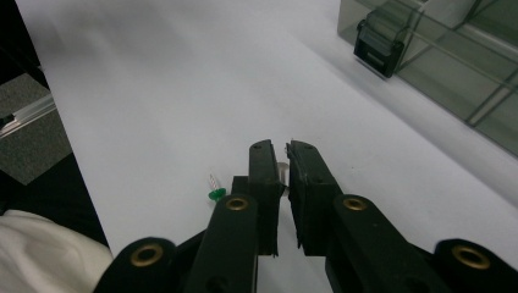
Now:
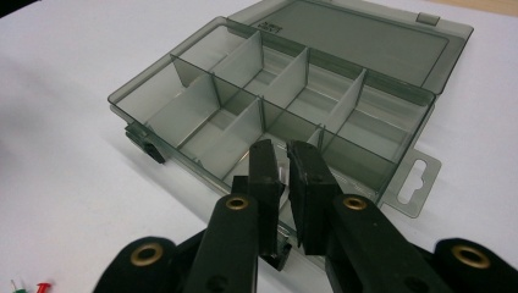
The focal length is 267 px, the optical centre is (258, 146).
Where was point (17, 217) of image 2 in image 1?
[200, 107]
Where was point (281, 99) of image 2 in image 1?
out of view
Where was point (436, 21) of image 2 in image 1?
out of view
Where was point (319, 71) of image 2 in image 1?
out of view
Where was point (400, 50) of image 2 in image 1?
out of view
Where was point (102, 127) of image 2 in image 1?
[290, 24]
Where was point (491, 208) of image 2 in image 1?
out of view
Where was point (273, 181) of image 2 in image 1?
on the gripper
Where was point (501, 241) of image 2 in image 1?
out of view
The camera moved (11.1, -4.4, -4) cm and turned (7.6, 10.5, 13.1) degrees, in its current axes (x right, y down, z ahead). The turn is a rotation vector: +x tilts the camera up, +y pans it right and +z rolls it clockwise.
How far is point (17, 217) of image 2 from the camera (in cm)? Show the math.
Same point in image 1: (200, 107)
Lens distortion: small
Without the rotation = (200, 107) rotated by (-7.6, -10.5, -13.1) degrees = (143, 162)
Disparity in x = 143 - 17 = 126 px
Pixels from centre = 143 - 258 = -115 px
Depth = (focal length × move right - pixels from centre × move ahead) / disparity = (267 × 11.1 - (-115) × (-4)) / 126 = (2963.7 - 460) / 126 = 2503.7 / 126 = 19.9 cm
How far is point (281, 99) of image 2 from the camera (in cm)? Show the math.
Same point in image 1: out of view, so can't triangulate
Estimated depth ≈ 21.3 cm
